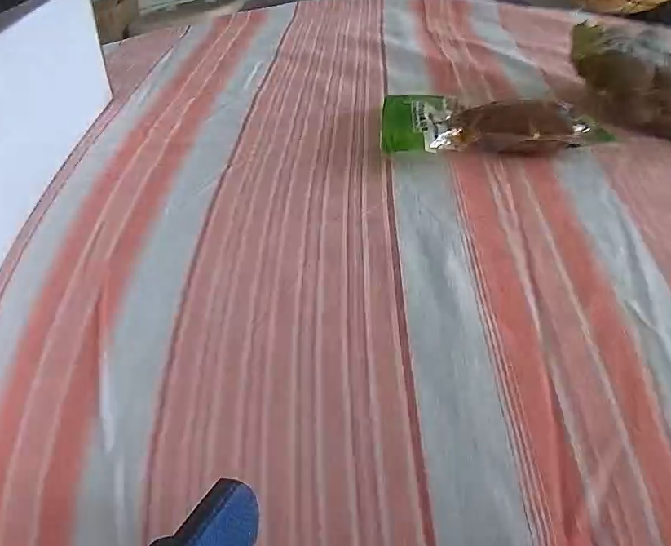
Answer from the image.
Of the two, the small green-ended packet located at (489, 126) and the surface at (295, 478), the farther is the small green-ended packet located at (489, 126).
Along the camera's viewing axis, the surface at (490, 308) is 7 inches out.
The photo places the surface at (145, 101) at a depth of 13 inches.
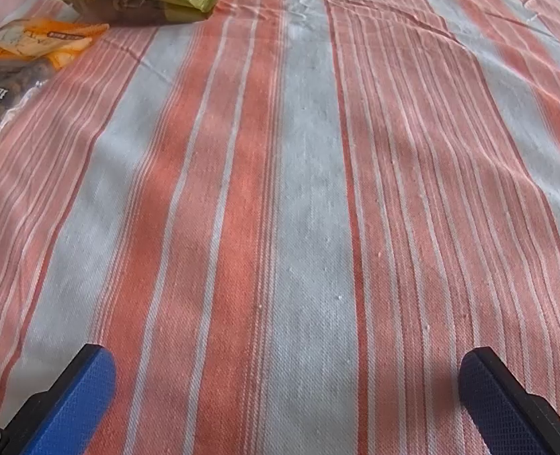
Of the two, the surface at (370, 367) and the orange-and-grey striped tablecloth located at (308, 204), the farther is the orange-and-grey striped tablecloth located at (308, 204).
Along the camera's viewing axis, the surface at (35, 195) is 6 inches out.
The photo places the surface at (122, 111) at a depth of 7 inches.
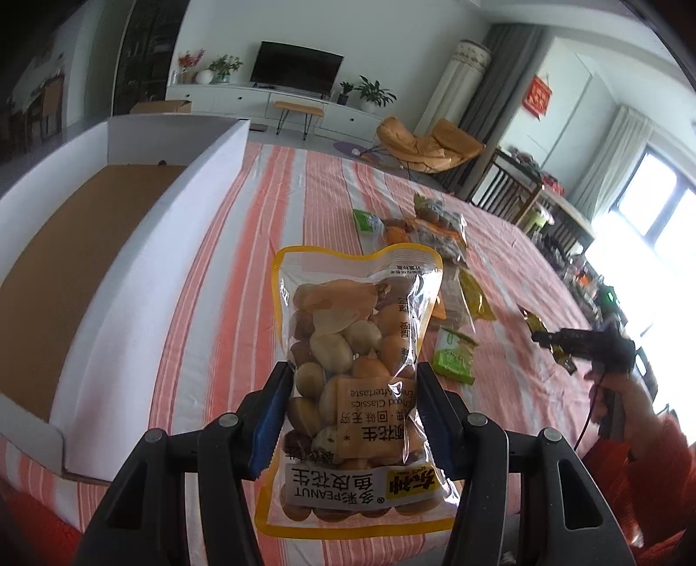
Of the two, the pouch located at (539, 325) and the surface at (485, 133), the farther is the surface at (485, 133).
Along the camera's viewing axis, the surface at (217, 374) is 8 inches out.
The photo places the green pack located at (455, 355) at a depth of 11 inches.
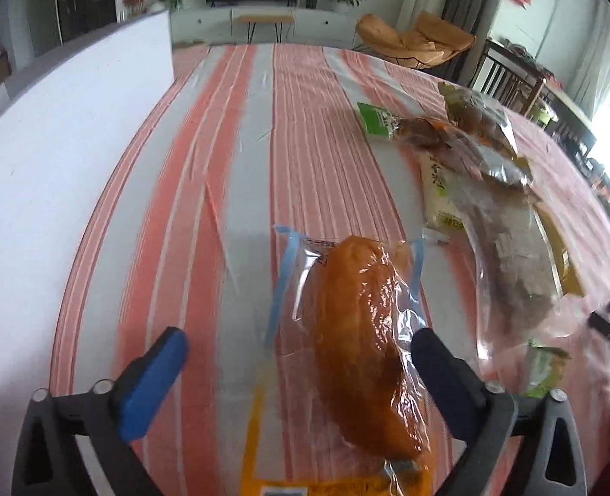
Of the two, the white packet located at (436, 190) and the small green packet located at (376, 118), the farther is the small green packet.
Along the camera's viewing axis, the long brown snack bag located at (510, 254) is 5 inches out.
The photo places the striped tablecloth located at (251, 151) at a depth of 7 inches.
